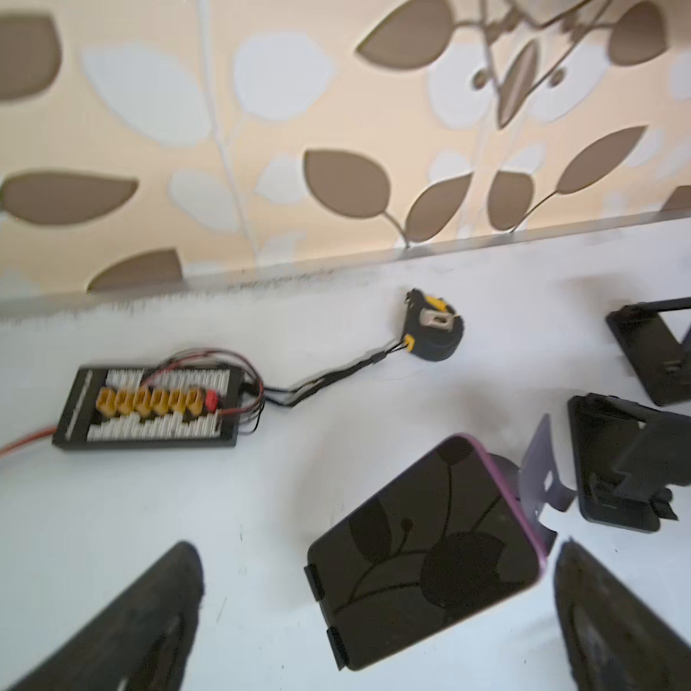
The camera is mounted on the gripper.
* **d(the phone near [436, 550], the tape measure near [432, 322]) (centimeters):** 23
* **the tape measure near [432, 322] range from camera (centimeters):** 39
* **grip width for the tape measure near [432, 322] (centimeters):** 6
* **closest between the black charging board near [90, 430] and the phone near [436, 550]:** phone
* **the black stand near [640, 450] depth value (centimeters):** 30
